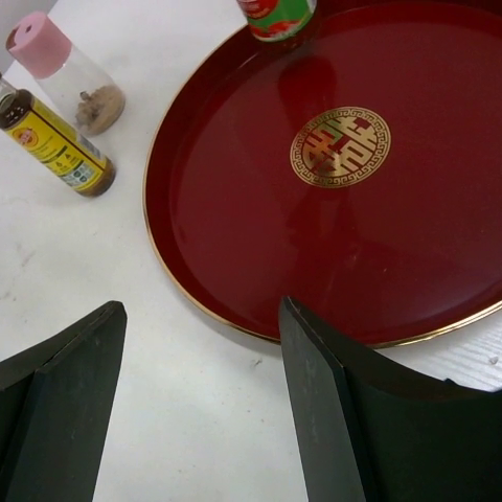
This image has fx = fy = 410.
With the gripper opened to 0.03 metres, will the gold emblem fit between the fingers? Answer yes or no.
no

What's the z-distance of the tall bottle at (23, 117) from the camera? Tell me briefly.
Estimated at 0.31 metres.

